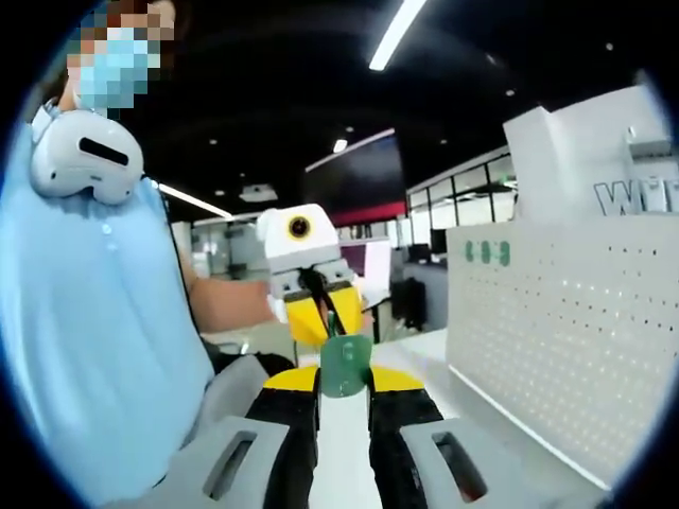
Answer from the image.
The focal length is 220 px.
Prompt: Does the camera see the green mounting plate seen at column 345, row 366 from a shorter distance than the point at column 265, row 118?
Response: Yes

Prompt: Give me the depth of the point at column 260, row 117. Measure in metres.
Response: Approximately 2.04m

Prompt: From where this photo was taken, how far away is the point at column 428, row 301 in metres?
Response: Approximately 2.47m

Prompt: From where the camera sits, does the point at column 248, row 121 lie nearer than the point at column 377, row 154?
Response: No

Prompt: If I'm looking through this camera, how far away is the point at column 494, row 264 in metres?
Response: Approximately 0.35m

